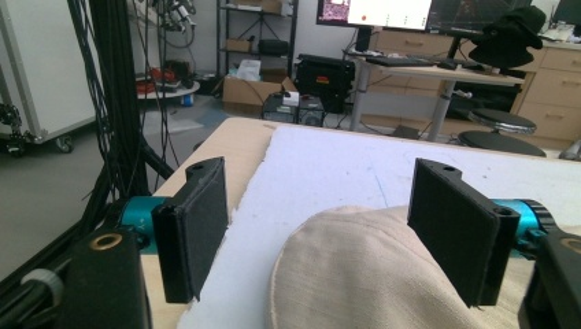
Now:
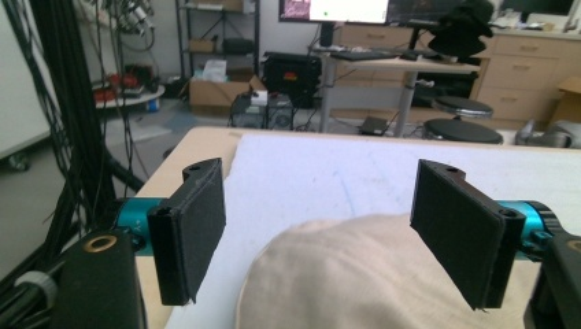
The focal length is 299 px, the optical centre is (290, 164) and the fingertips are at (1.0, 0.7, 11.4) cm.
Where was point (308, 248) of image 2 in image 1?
[347, 226]
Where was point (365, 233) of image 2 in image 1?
[403, 218]
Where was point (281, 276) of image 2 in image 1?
[319, 250]
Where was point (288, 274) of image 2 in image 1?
[326, 249]
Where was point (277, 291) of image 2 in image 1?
[314, 263]
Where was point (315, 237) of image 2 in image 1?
[353, 218]
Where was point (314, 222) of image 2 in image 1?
[350, 207]
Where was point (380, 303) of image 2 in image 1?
[422, 279]
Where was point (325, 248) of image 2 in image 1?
[364, 228]
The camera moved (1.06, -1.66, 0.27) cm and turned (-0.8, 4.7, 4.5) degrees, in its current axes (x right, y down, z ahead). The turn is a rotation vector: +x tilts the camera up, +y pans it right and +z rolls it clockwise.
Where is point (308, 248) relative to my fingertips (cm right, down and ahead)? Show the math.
Same point in image 1: (347, 226)
Lens distortion: small
Without the rotation = (347, 226) rotated by (0.8, -4.7, -4.5) degrees = (326, 217)
Disparity in y = 217 - 248 = -31 px
Pixels from centre = 217 - 164 = 53 px
Depth = (focal length * move down - pixels from centre * move ahead) / disparity = (299 * (-1.66) - 53 * 0.27) / (-31) = (-496.34 - 14.31) / (-31) = -510.65 / (-31) = 16.5 cm
Right of the camera = (x - centre x) * depth / focal length = (308 - 290) * 16.5 / 299 = 1.0 cm
Down from the camera = (y - centre y) * depth / focal length = (248 - 164) * 16.5 / 299 = 4.6 cm
From the fingertips = (right, down, depth) - fingertips = (1.0, 4.6, 16.5) - (1.0, 0.7, 11.4) = (0.0, 3.9, 5.1) cm
Is that point where the fingertips would close? no
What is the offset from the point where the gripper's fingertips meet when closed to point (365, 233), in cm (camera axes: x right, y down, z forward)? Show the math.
Same point in image 1: (403, 218)
Lens distortion: small
Without the rotation = (403, 218) rotated by (0.8, -4.7, -4.5) degrees = (379, 204)
Disparity in y = 204 - 233 = -29 px
Pixels from centre = 204 - 164 = 40 px
Depth = (focal length * move down - pixels from centre * move ahead) / disparity = (299 * (-1.66) - 40 * 0.27) / (-29) = (-496.34 - 10.8) / (-29) = -507.14 / (-29) = 17.5 cm
Right of the camera = (x - centre x) * depth / focal length = (365 - 290) * 17.5 / 299 = 4.4 cm
Down from the camera = (y - centre y) * depth / focal length = (233 - 164) * 17.5 / 299 = 4.0 cm
From the fingertips = (right, down, depth) - fingertips = (4.4, 4.0, 17.5) - (1.0, 0.7, 11.4) = (3.4, 3.3, 6.1) cm
Is that point where the fingertips would close? no
